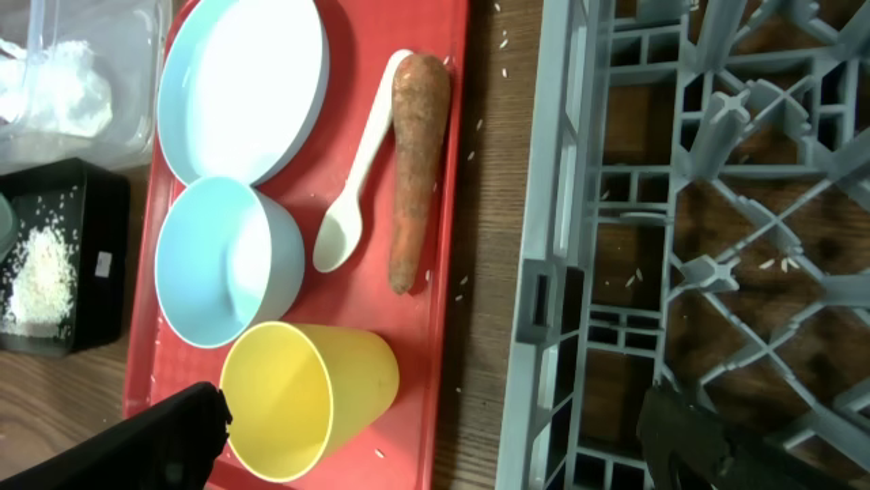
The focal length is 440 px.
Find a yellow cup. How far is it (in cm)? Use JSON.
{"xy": [306, 400], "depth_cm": 27.2}
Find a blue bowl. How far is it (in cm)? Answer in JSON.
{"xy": [223, 266], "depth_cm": 34.8}
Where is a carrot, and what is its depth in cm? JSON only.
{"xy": [413, 162], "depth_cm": 26.4}
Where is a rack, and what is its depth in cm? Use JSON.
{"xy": [680, 204], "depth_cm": 22.1}
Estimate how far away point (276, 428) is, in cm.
24.7
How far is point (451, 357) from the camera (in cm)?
27.0
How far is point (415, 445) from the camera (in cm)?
27.2
